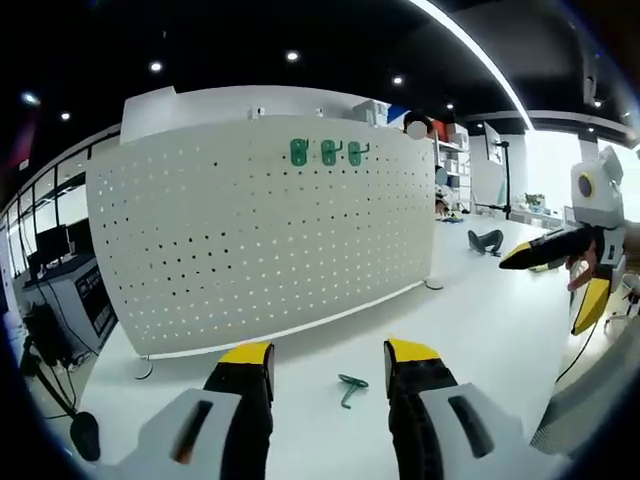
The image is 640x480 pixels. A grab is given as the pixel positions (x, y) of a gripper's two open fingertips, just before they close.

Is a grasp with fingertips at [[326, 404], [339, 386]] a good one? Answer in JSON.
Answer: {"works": false, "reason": "misses"}

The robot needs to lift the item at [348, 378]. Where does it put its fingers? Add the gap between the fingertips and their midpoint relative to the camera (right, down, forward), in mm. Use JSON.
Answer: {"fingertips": [[345, 395], [359, 372]], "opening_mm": 47, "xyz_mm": [38, 191, 244]}

